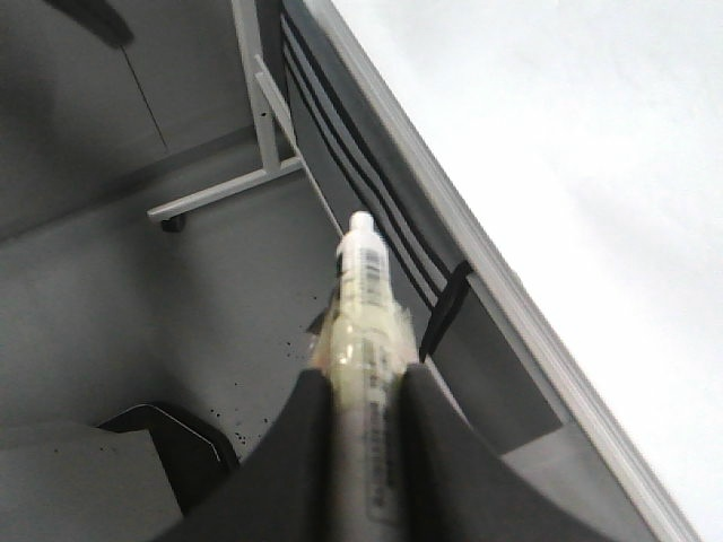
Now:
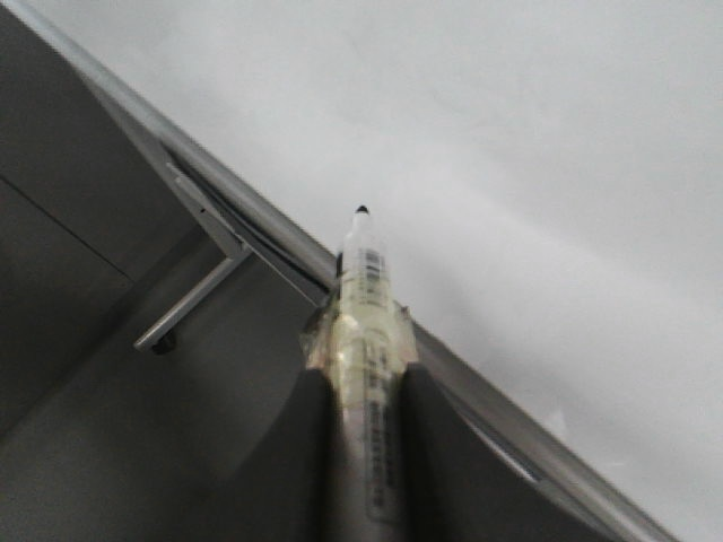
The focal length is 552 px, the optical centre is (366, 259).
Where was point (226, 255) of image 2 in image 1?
[263, 166]
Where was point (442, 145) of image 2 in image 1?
[608, 110]
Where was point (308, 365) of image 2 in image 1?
on the gripper
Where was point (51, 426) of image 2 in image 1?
[40, 254]
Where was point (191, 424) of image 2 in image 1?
[172, 304]
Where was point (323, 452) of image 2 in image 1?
on the gripper
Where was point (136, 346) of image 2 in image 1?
[149, 214]
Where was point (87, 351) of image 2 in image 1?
[100, 200]
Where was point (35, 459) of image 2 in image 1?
[15, 278]
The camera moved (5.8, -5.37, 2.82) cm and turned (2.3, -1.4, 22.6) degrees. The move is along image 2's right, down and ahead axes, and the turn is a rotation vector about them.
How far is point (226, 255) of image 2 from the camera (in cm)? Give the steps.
Same point in image 1: (263, 166)
Lens distortion: small
Corrected for the turn = (263, 166) rotated by (-2.3, 1.4, -22.6) degrees = (254, 232)
Disparity in x = 254 - 226 = 28 px
Pixels from centre = 254 - 366 = -112 px
Depth = (focal length * move right - pixels from centre * move ahead) / disparity = (552 * 5.8 - (-112) * 2.82) / 28 = (3201.6 - (-315.84)) / 28 = 3517.44 / 28 = 125.6 cm
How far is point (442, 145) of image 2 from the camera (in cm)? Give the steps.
Same point in image 1: (608, 110)
Lens distortion: small
Corrected for the turn = (608, 110) rotated by (-2.3, 1.4, -22.6) degrees = (549, 48)
Disparity in x = 549 - 442 = 107 px
Pixels from centre = 549 - 366 = 183 px
Depth = (focal length * move right - pixels from centre * move ahead) / disparity = (552 * 5.8 - 183 * 2.82) / 107 = (3201.6 - 516.06) / 107 = 2685.54 / 107 = 25.1 cm
